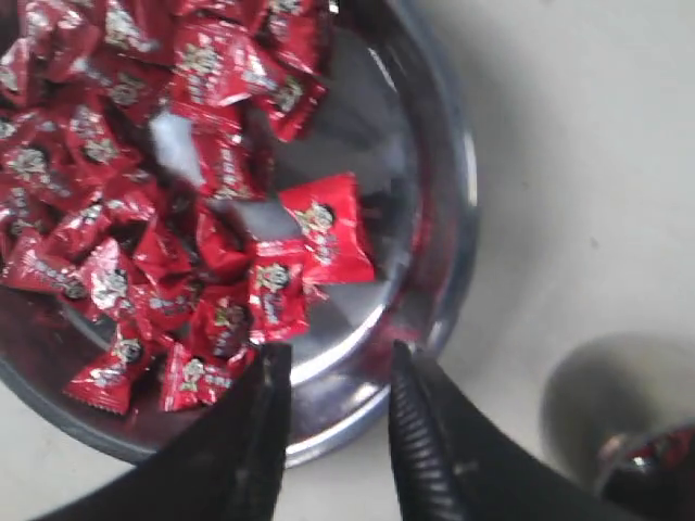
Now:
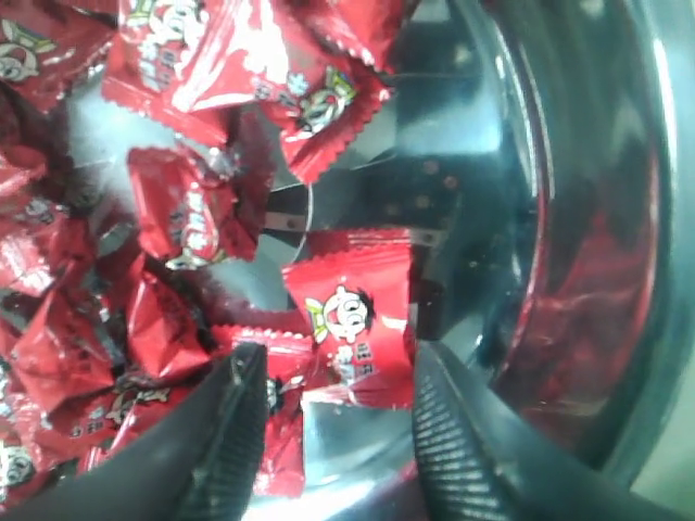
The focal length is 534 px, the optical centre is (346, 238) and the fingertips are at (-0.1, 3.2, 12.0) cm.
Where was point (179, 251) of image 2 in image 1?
[221, 186]
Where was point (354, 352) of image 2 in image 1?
[327, 240]
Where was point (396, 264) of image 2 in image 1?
[344, 187]
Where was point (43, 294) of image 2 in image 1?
[150, 219]
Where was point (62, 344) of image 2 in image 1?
[163, 246]
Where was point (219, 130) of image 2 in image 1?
[237, 123]
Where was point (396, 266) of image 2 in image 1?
[344, 188]
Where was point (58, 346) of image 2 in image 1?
[160, 247]
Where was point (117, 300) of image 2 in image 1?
[189, 228]
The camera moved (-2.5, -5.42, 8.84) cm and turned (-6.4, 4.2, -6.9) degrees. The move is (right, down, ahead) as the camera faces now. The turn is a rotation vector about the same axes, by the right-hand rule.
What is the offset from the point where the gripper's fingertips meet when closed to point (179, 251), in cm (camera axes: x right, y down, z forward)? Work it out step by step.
In image 1: (221, 186)
Lens distortion: small
With the camera's turn undone = (221, 186) rotated by (6.4, -4.2, 6.9) degrees = (187, 106)
Parallax in y = 106 - 251 = -145 px
Pixels from centre = 106 - 238 = -132 px
Depth = (focal length * move down - pixels from centre * move ahead) / parallax = (534 * (-5.42) - (-132) * 8.84) / (-145) = (-2894.28 - (-1166.88)) / (-145) = -1727.4 / (-145) = 11.9 cm
Right of the camera = (x - centre x) * depth / focal length = (179 - 346) * 11.9 / 534 = -3.7 cm
Down from the camera = (y - centre y) * depth / focal length = (251 - 238) * 11.9 / 534 = 0.3 cm
From the fingertips = (right, down, depth) - fingertips = (-3.7, 0.3, 11.9) - (-0.1, 3.2, 12.0) = (-3.6, -2.9, -0.1) cm
Between the fingers? no
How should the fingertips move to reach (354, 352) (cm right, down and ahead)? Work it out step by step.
In image 1: (327, 240)
Lens distortion: small
With the camera's turn undone = (327, 240) rotated by (6.4, -4.2, 6.9) degrees = (291, 175)
Parallax in y = 175 - 352 = -177 px
Pixels from centre = 175 - 238 = -63 px
Depth = (focal length * move down - pixels from centre * move ahead) / parallax = (534 * (-5.42) - (-63) * 8.84) / (-177) = (-2894.28 - (-556.92)) / (-177) = -2337.36 / (-177) = 13.2 cm
Right of the camera = (x - centre x) * depth / focal length = (354 - 346) * 13.2 / 534 = 0.2 cm
Down from the camera = (y - centre y) * depth / focal length = (352 - 238) * 13.2 / 534 = 2.8 cm
From the fingertips = (right, down, depth) - fingertips = (0.2, 2.8, 13.2) - (-0.1, 3.2, 12.0) = (0.3, -0.4, 1.2) cm
Between the fingers? maybe
